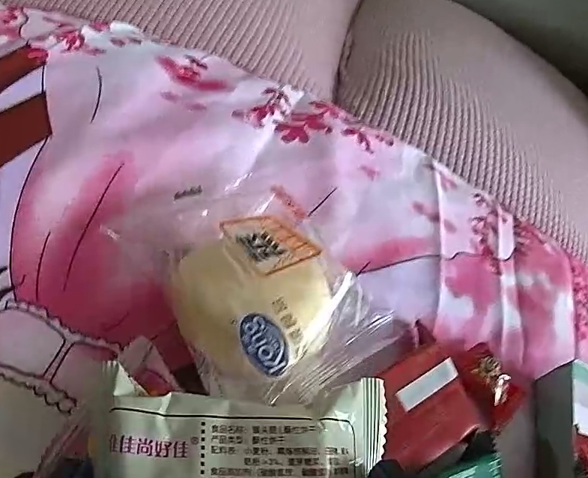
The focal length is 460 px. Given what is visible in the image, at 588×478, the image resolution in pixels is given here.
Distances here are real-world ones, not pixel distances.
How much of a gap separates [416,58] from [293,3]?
5.31 inches

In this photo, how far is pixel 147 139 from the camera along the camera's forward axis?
210mm

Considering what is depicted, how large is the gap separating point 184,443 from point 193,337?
1.82 inches

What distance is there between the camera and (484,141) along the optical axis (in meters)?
0.377

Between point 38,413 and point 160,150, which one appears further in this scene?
point 160,150

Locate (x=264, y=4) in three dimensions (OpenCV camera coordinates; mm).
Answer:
(-20, -231, 408)

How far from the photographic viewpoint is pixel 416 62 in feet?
1.428

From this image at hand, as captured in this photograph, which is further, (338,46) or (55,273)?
(338,46)

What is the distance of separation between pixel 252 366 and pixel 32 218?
108mm

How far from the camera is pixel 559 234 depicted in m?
0.349

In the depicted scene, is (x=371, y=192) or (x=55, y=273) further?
(x=371, y=192)

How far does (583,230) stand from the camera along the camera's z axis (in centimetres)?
36.8

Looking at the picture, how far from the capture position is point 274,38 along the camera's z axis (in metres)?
0.374

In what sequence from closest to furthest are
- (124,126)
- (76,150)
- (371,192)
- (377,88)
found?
(76,150) → (124,126) → (371,192) → (377,88)

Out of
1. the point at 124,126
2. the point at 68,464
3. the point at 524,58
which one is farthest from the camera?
the point at 524,58

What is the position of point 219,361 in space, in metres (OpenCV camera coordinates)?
(-0.022, 0.037, 0.133)

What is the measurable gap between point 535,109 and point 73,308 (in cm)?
52.2

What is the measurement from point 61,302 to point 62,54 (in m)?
0.170

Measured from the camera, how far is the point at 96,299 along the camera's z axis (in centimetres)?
15.8

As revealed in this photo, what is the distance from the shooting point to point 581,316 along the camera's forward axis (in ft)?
0.906

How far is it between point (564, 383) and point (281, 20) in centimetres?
36.8

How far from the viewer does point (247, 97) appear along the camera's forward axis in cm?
26.5

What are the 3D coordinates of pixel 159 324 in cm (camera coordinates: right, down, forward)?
(-4.9, 3.1, 16.1)
